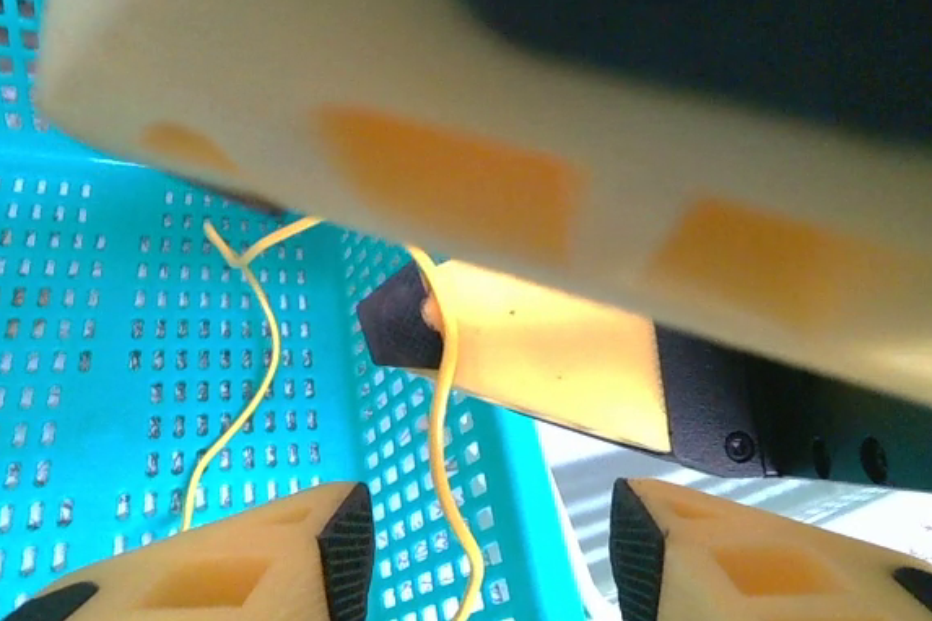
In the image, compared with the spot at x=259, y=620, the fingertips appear higher.
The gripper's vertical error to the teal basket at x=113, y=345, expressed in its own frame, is 7.2 centimetres down.
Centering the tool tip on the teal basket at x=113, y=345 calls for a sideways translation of 15.9 centimetres to the left.
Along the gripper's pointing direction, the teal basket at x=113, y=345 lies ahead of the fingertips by 15.7 centimetres.
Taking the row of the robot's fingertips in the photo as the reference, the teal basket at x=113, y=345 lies above it.
